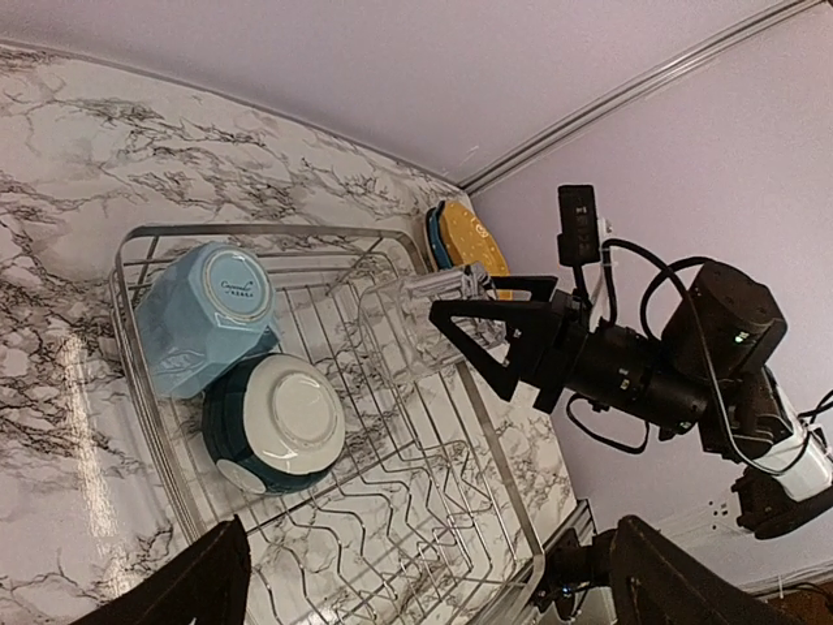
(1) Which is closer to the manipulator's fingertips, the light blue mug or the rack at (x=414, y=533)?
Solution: light blue mug
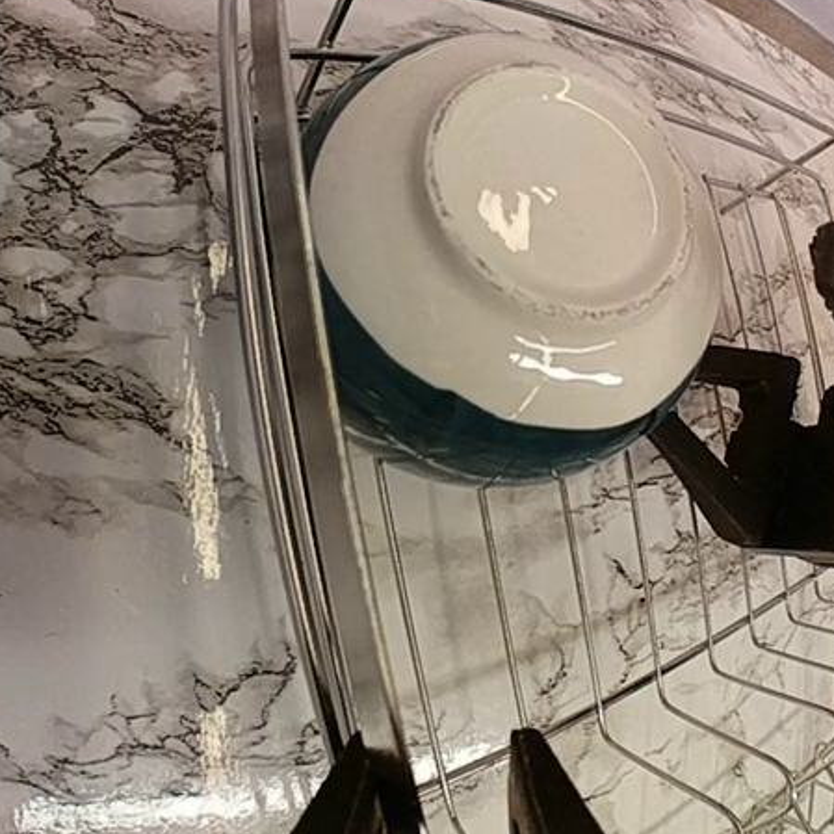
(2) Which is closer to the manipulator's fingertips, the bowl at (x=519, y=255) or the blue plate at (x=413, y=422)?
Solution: blue plate
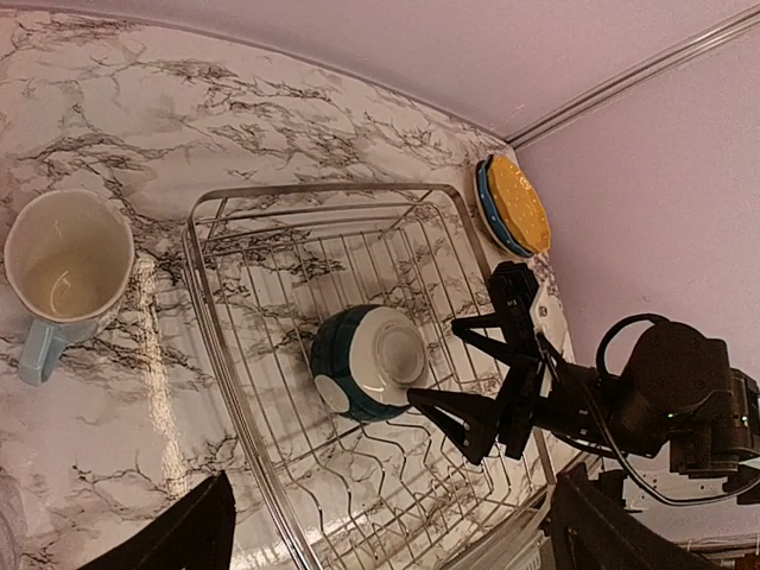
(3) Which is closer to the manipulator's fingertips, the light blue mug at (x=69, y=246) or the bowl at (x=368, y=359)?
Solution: bowl
